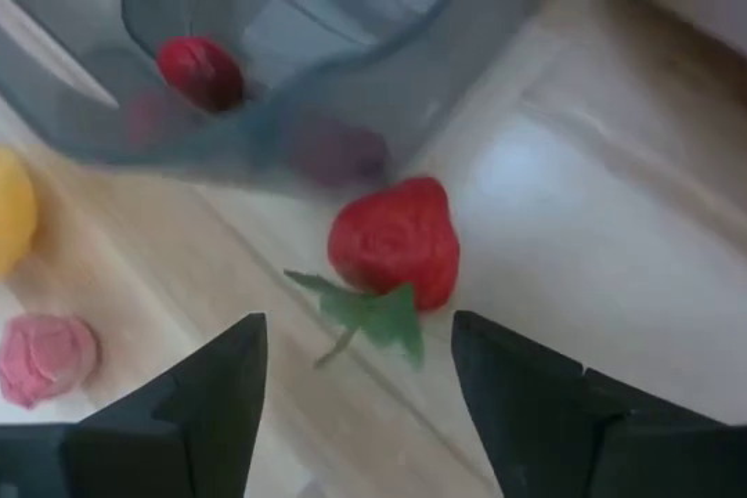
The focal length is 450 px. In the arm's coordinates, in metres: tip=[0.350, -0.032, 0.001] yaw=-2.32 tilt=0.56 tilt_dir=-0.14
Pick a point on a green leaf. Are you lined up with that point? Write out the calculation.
Green leaf: at (392, 318)
Going straight down, the gripper lands at: (373, 325)
Offset right in the picture ≈ 0.006 m
Offset up in the picture ≈ 0.001 m
Picture right, in the arm's axes = (cos(yaw), sin(yaw)) = (cos(-2.32), sin(-2.32)) = (-0.681, -0.732)
Picture up, in the arm's axes = (-sin(yaw), cos(yaw)) = (0.732, -0.681)
Move = offset right × picture right + offset up × picture up = 0.006 × (-0.681, -0.732) + 0.001 × (0.732, -0.681) = (-0.003, -0.005) m
Target = tip + move = (0.350, -0.032) + (-0.003, -0.005) = (0.347, -0.037) m
Length of the move = √((-0.003)² + (-0.005)²) = 0.006 m
Lined up (within 0.02 m)? 0.006 < 0.02, so yes
